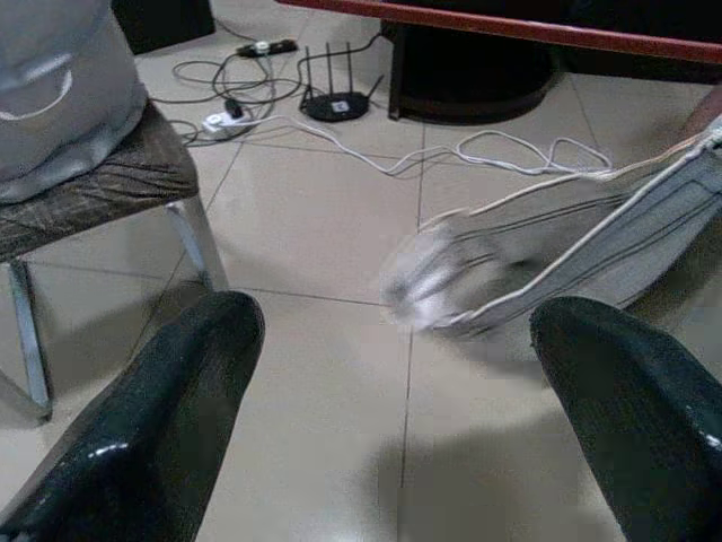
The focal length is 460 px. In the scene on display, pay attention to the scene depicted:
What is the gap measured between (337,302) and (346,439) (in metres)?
0.30

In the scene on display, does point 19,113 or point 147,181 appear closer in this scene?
point 19,113

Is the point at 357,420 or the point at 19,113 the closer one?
the point at 19,113

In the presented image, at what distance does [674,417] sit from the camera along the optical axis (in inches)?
2.42

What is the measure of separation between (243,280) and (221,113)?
0.65 metres

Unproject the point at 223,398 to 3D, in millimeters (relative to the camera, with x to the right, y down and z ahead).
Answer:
(-25, 22, 81)

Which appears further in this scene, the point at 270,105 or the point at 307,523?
the point at 270,105

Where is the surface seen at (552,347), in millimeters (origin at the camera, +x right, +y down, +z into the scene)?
(39, 16, 96)

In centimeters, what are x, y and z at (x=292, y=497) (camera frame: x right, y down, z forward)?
(-11.8, 36.6, 74.5)

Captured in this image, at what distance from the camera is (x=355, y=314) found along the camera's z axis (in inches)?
38.64

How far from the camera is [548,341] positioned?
97 mm

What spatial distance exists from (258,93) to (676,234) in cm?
150.9

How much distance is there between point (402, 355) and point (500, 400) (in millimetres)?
205

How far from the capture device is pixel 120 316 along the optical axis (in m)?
0.95

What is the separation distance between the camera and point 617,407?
7.3 cm

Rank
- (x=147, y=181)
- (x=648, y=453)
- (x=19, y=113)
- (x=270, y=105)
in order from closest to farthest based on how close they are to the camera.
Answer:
(x=648, y=453), (x=19, y=113), (x=147, y=181), (x=270, y=105)

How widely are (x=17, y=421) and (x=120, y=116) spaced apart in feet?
1.88

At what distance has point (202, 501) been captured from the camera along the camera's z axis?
75 mm

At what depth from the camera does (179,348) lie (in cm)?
7.2

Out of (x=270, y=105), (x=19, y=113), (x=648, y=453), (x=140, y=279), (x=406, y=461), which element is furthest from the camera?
(x=270, y=105)

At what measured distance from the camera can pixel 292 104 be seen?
1.52 meters

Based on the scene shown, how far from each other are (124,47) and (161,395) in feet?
2.50

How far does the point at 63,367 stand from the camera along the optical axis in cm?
86.9
